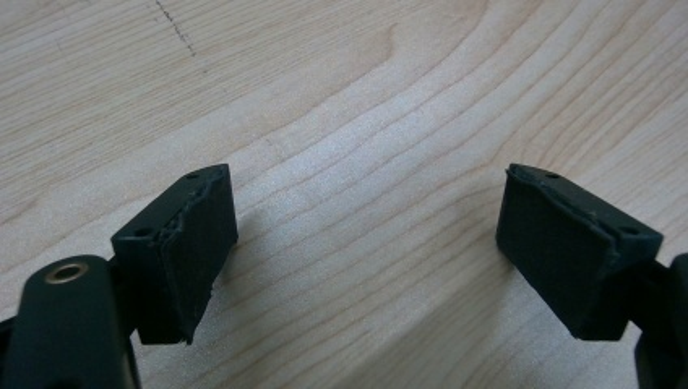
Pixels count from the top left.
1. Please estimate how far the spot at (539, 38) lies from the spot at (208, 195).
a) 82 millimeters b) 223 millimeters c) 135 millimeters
c
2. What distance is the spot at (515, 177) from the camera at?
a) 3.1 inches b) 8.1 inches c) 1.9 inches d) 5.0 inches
a
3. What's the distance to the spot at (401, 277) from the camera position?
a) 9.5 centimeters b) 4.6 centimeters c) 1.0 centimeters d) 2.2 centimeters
a
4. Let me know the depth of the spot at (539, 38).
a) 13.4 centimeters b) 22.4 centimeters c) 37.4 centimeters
a
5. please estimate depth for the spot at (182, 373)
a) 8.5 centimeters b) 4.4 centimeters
a
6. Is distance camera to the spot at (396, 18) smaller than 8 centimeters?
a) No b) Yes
a
